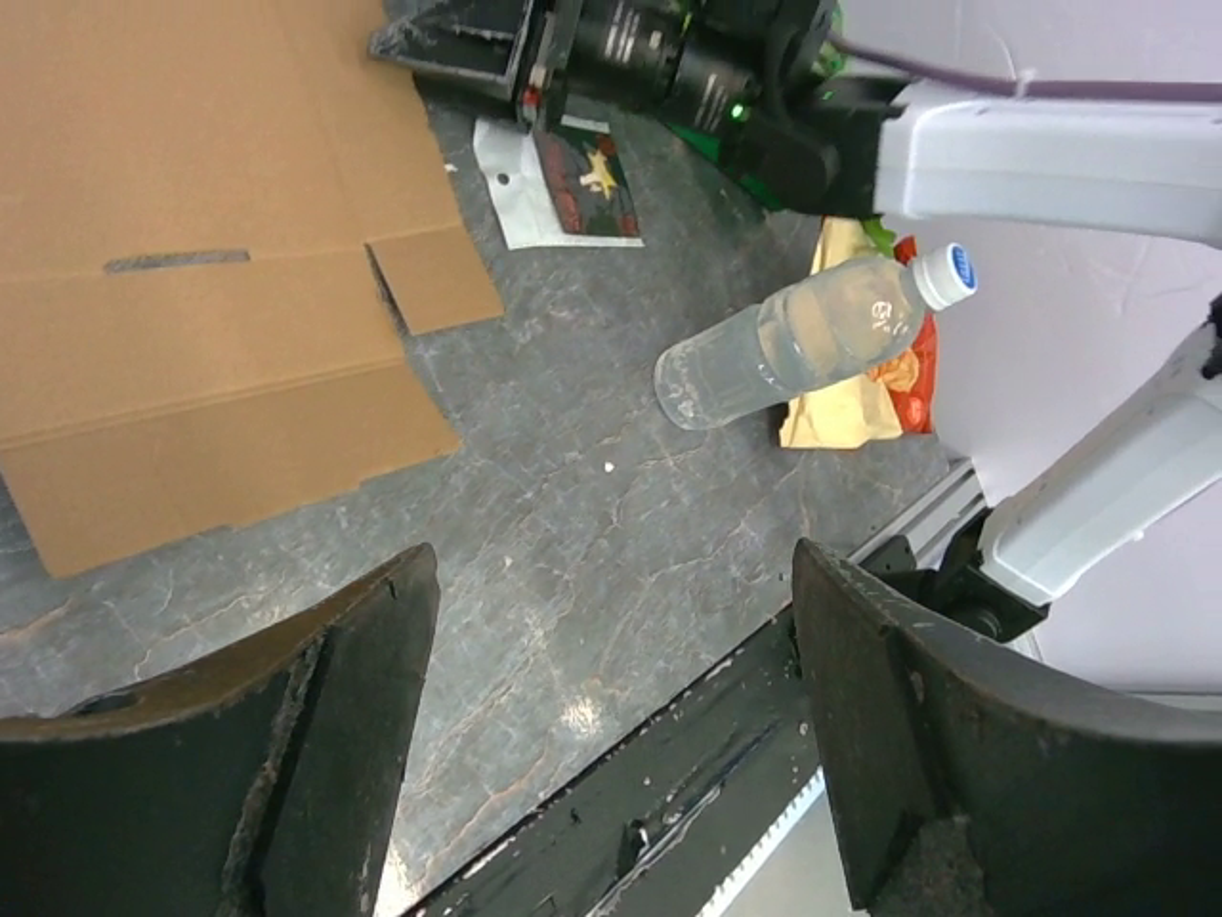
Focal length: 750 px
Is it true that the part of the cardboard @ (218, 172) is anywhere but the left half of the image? No.
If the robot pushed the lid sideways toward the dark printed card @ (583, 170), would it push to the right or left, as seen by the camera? Left.
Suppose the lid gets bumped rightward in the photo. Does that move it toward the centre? No.
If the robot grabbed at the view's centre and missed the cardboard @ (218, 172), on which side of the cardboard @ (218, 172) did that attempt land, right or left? Right.
